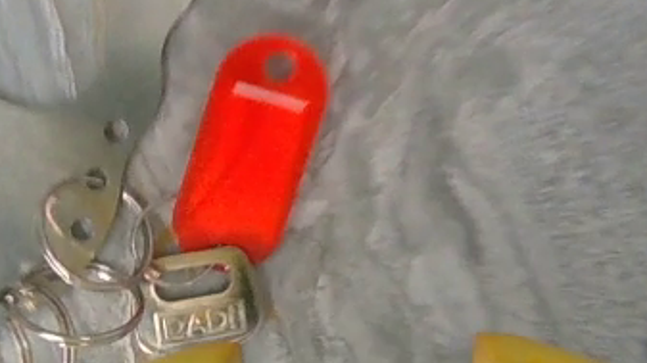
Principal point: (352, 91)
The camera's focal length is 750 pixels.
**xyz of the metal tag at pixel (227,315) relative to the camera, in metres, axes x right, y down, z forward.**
(-0.025, 0.045, 0.151)

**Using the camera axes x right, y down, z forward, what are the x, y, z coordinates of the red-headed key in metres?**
(-0.017, 0.003, 0.147)

